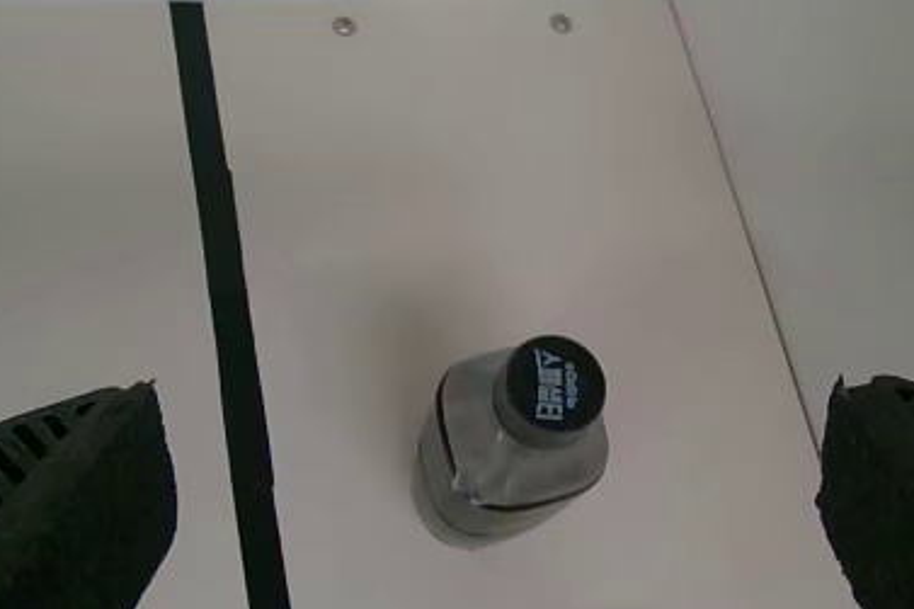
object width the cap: 41 millimeters
